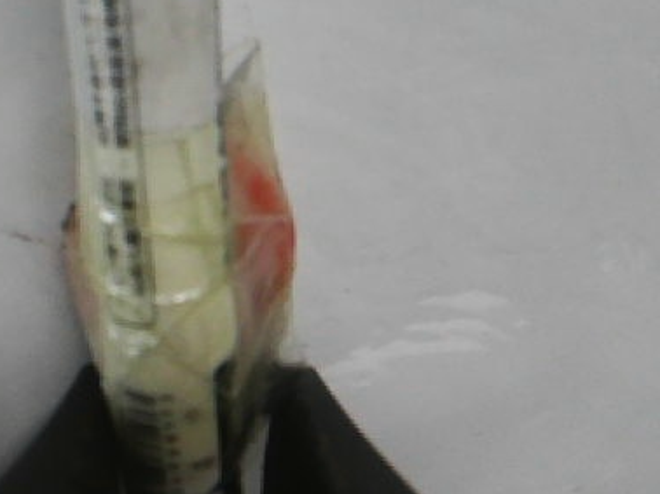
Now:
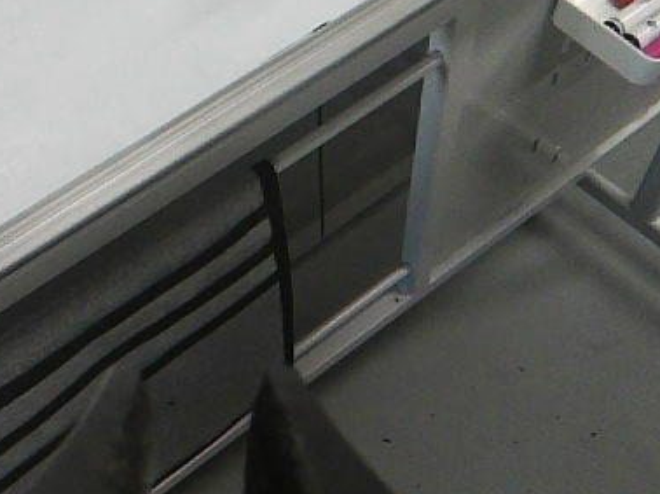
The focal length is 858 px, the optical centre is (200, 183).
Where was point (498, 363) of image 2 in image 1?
out of view
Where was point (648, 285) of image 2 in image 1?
out of view
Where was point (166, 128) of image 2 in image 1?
out of view
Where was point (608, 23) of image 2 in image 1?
out of view
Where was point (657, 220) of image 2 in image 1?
out of view
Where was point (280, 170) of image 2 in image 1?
out of view
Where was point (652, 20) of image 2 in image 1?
out of view
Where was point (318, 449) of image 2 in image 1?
on the gripper
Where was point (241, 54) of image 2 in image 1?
out of view
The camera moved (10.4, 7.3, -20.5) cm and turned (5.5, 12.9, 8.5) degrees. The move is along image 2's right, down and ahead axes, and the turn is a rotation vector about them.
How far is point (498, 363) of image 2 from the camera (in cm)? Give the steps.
Same point in image 1: out of view, so can't triangulate
Estimated depth ≈ 116.1 cm
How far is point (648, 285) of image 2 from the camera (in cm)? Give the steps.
Same point in image 1: out of view, so can't triangulate
Estimated depth ≈ 120.4 cm
